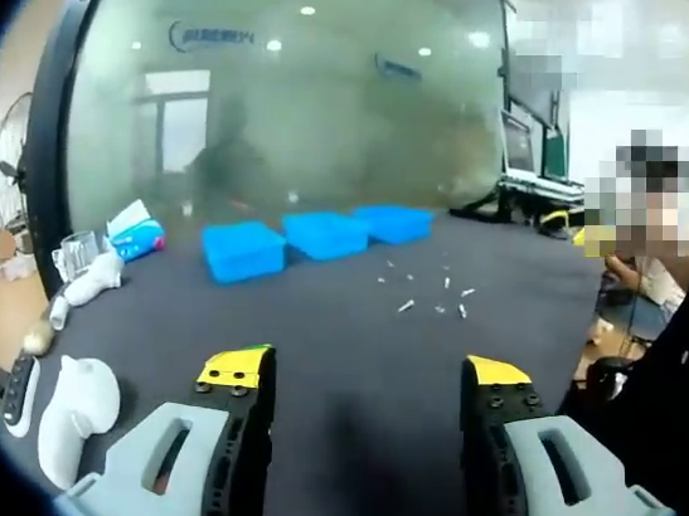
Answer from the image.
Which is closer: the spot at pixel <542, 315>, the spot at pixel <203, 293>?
In this photo, of the spot at pixel <542, 315> and the spot at pixel <203, 293>, the one closer to the camera is the spot at pixel <542, 315>.
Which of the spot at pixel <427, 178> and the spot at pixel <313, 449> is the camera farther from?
Checking the spot at pixel <427, 178> against the spot at pixel <313, 449>, the farther from the camera turns out to be the spot at pixel <427, 178>.
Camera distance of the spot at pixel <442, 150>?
Measured from the camera, the spot at pixel <442, 150> is 984 mm away.
